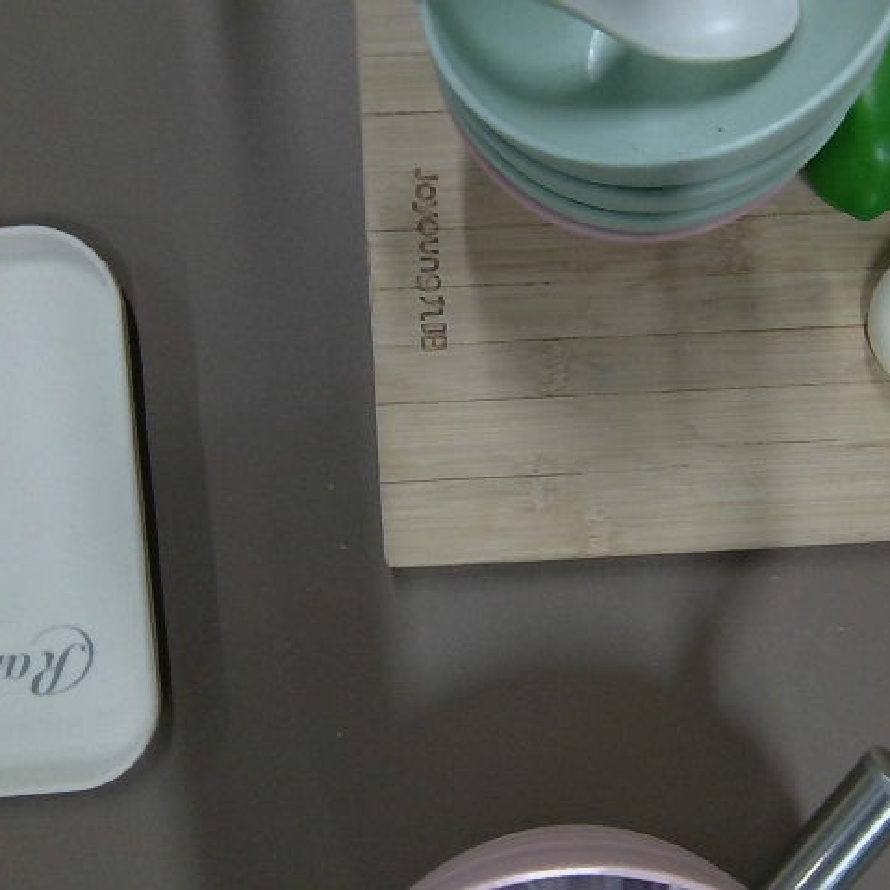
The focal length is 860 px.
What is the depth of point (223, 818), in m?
0.350
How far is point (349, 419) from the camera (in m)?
0.347
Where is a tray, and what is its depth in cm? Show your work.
Location: (34, 521)
Edges: (56, 230), (56, 792)
Size in pixels = 792 - 230 = 562 px
Physical size ~ 22.5 cm
Distance from the camera = focal length * physical size / size in pixels = 860 * 22.5 / 562 = 34.4 cm
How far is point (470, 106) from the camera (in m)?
0.231
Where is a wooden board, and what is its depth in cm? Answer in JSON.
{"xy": [692, 371], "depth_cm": 33.4}
